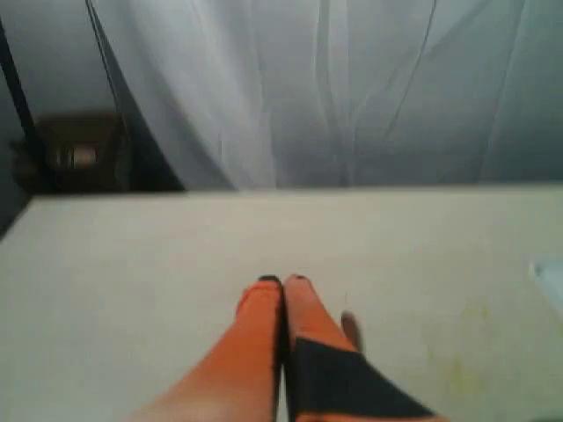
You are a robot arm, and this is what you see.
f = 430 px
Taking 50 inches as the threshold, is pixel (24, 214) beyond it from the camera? nope
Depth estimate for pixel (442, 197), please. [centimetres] It's 68 centimetres away.
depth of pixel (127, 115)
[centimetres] Around 92 centimetres.
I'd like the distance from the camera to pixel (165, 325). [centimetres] I'd estimate 50 centimetres.
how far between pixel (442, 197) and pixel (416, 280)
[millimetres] They're about 194 millimetres apart.
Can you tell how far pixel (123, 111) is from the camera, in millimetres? Estimated at 919 millimetres.
